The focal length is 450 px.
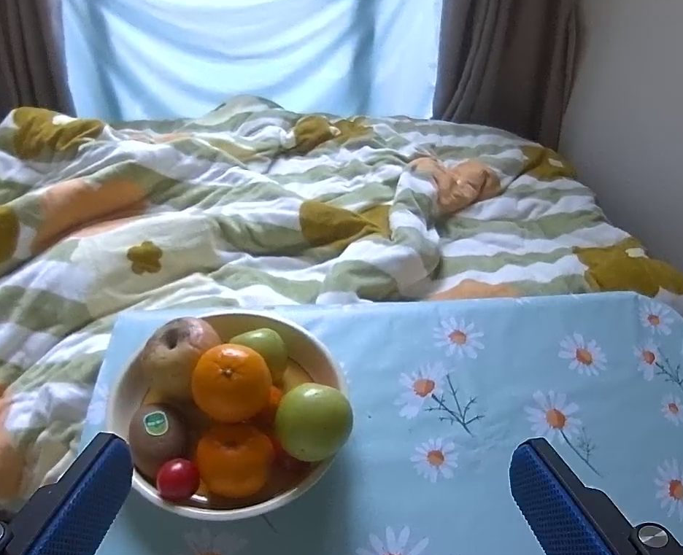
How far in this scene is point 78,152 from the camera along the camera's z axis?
0.873m

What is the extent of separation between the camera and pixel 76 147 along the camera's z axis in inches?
34.48

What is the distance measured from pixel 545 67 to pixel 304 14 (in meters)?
0.833

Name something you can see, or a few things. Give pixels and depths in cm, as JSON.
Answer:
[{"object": "green apple", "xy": [314, 422], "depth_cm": 28.8}, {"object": "small red tomato", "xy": [179, 477], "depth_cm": 27.7}, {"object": "blue daisy cloth", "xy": [473, 506], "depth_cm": 31.2}, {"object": "kiwi", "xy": [157, 429], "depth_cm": 30.5}, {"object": "cream bowl", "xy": [316, 353], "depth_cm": 38.7}, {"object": "brown pear", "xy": [175, 349], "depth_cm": 33.5}]

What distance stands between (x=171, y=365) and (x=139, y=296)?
1.513 feet

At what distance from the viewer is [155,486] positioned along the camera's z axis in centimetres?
29.3

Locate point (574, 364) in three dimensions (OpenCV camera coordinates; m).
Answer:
(0.248, 0.088, 0.426)

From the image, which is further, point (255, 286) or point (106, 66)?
point (106, 66)

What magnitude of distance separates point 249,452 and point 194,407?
0.282 feet

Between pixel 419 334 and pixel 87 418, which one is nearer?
pixel 87 418

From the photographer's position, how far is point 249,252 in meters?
0.824

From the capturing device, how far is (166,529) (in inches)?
11.16

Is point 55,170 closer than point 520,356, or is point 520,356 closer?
point 520,356

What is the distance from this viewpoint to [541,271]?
0.769m

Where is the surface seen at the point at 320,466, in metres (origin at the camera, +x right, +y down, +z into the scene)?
(-0.014, 0.134, 0.301)

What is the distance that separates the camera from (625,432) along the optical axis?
1.184ft

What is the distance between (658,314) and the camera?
0.486 m

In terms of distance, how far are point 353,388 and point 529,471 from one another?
306mm
